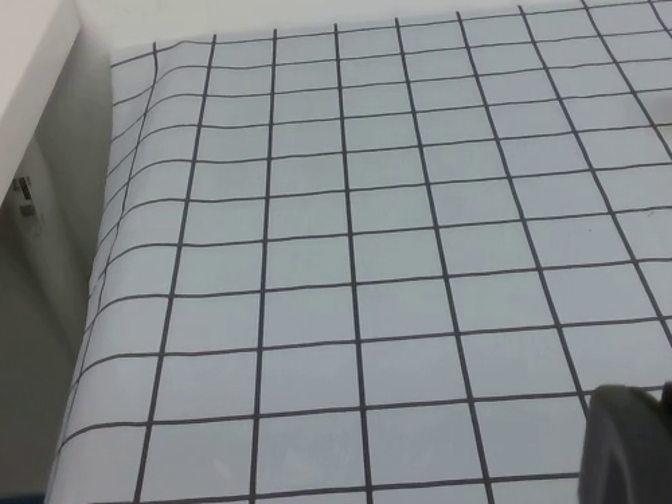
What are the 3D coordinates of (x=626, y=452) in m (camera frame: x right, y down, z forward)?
(0.033, 0.023, 0.094)

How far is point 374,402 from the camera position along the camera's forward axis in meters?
0.382

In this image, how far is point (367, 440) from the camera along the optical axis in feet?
1.206

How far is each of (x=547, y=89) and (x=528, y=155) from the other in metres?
0.083

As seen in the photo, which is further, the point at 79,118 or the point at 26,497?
the point at 26,497

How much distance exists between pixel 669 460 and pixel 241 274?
37.4 centimetres

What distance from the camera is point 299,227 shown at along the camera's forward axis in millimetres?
482

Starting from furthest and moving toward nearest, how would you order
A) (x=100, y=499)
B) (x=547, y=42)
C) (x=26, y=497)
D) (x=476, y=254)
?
(x=26, y=497), (x=547, y=42), (x=476, y=254), (x=100, y=499)

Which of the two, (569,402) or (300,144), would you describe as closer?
(569,402)

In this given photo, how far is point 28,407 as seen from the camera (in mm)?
889

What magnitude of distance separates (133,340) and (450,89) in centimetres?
30.1

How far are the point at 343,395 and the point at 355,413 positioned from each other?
12mm

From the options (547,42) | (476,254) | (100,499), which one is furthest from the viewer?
(547,42)

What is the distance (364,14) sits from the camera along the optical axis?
67.2 cm

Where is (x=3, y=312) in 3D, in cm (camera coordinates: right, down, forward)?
(-31.7, 5.8, 78.6)

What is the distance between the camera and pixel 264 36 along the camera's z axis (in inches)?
26.47

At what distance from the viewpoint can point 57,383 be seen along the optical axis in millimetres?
860

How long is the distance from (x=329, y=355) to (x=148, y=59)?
36.5cm

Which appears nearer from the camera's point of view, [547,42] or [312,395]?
[312,395]

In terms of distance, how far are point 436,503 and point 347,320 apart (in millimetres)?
111

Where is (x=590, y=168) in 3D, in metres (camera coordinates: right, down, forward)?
(0.158, -0.052, 0.508)

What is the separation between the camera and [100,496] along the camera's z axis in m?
0.355

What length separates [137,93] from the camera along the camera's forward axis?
640 mm
